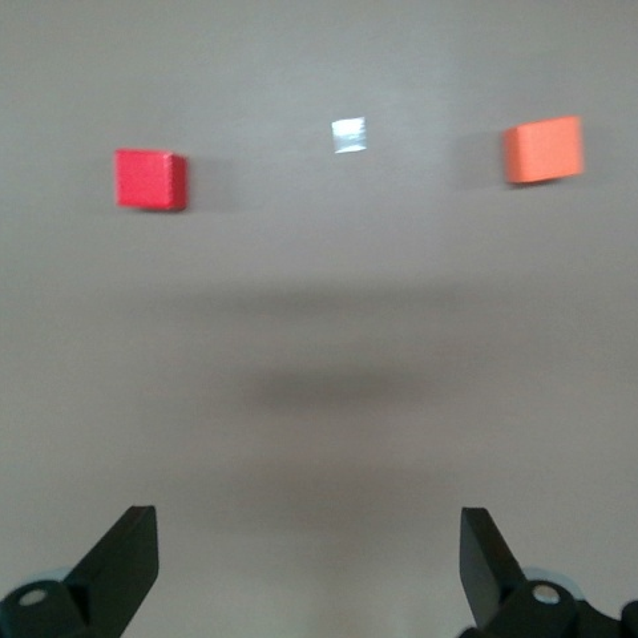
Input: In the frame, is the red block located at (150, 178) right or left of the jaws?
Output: left
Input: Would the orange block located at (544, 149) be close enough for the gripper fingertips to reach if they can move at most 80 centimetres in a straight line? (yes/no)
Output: yes
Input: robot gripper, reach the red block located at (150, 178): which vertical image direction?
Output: up
